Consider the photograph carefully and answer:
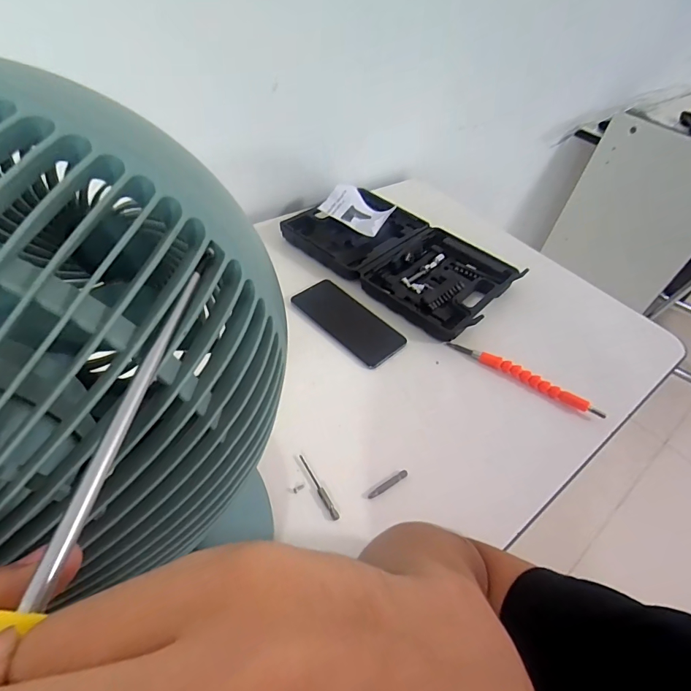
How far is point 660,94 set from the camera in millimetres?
1134

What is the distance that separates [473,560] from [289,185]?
841 millimetres

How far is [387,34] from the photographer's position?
0.85 meters

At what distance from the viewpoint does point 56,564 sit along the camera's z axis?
99 millimetres

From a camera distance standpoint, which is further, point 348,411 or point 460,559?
point 348,411

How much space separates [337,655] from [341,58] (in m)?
1.02

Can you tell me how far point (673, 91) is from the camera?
115.3cm

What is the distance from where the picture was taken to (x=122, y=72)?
0.75 meters

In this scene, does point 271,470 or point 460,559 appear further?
point 271,470

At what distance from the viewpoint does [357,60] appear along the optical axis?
0.87 m

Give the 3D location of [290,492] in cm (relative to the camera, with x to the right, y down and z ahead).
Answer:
(-5.4, 14.5, 41.1)

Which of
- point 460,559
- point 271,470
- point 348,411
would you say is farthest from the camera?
point 348,411

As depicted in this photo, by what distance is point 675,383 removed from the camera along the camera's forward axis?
1.47m

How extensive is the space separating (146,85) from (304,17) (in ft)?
1.08

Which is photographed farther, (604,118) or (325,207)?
(604,118)

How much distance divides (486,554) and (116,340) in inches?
11.45

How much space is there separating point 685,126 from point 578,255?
0.45 m

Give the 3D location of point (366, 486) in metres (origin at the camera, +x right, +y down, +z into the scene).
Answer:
(0.021, 0.144, 0.426)

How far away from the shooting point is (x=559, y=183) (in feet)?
4.18

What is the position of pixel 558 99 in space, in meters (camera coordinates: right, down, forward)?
(0.547, -0.632, 1.071)

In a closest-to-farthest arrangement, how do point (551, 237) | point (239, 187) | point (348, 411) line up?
point (348, 411) < point (239, 187) < point (551, 237)

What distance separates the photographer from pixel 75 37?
2.365 ft

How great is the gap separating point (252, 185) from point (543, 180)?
2.896 ft
